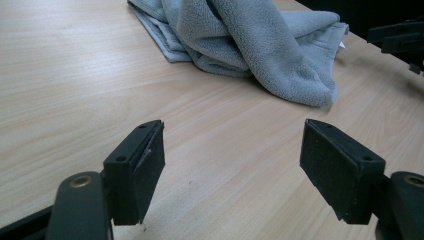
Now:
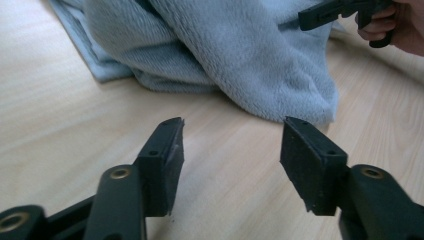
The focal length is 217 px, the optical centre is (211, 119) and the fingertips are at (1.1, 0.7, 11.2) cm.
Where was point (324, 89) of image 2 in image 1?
[327, 85]
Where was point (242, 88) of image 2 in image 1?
[267, 70]
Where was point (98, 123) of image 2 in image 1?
[170, 84]
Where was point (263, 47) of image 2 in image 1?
[282, 44]
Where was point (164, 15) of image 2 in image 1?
[224, 17]
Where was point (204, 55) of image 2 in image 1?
[244, 44]
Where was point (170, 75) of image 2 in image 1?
[220, 57]
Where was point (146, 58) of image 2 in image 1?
[207, 45]
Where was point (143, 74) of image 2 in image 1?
[200, 58]
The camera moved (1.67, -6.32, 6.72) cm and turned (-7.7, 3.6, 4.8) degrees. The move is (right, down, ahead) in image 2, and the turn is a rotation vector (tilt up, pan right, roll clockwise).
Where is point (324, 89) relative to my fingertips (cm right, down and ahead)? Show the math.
Same point in image 1: (327, 85)
Lens distortion: small
With the camera's turn undone = (327, 85) rotated by (7.7, -3.6, -4.8) degrees = (309, 47)
Parallax in y = 47 - 89 = -42 px
Pixels from centre = 47 - 119 = -72 px
Depth = (focal length * move down - pixels from centre * move ahead) / parallax = (217 * (-6.32) - (-72) * 6.72) / (-42) = (-1371.44 - (-483.84)) / (-42) = -887.6 / (-42) = 21.1 cm
Right of the camera = (x - centre x) * depth / focal length = (324 - 211) * 21.1 / 217 = 11.0 cm
Down from the camera = (y - centre y) * depth / focal length = (89 - 119) * 21.1 / 217 = -2.9 cm
From the fingertips = (right, down, depth) - fingertips = (11.0, -2.9, 21.1) - (1.1, 0.7, 11.2) = (9.9, -3.6, 9.9) cm
Would the fingertips close on that exact spot? no
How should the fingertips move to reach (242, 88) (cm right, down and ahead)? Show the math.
Same point in image 1: (267, 70)
Lens distortion: small
With the camera's turn undone = (267, 70) rotated by (7.7, -3.6, -4.8) degrees = (249, 35)
Parallax in y = 35 - 88 = -53 px
Pixels from centre = 35 - 119 = -84 px
Depth = (focal length * move down - pixels from centre * move ahead) / parallax = (217 * (-6.32) - (-84) * 6.72) / (-53) = (-1371.44 - (-564.48)) / (-53) = -806.96 / (-53) = 15.2 cm
Right of the camera = (x - centre x) * depth / focal length = (242 - 211) * 15.2 / 217 = 2.2 cm
Down from the camera = (y - centre y) * depth / focal length = (88 - 119) * 15.2 / 217 = -2.2 cm
From the fingertips = (right, down, depth) - fingertips = (2.2, -2.2, 15.2) - (1.1, 0.7, 11.2) = (1.1, -2.9, 4.0) cm
Would the fingertips close on that exact spot? no
